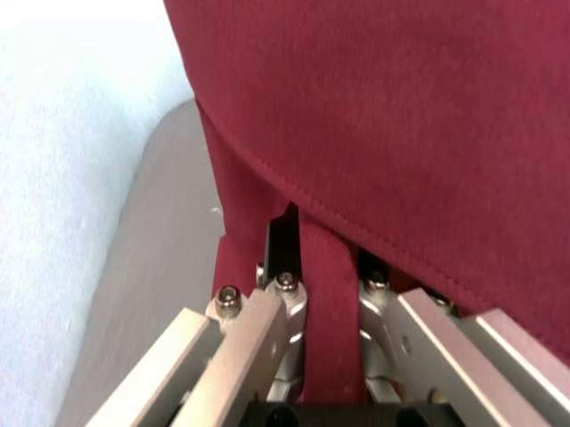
At what distance from the camera does point column 24, row 149 appear? 485 mm
What's the spatial distance between point column 16, row 292 and point column 24, row 149? 180 mm
What depth does the camera see point column 32, row 329 at? 472 mm
How far off is point column 28, row 319 from point column 39, row 342? 35 mm
distance camera point column 16, row 292 456 mm
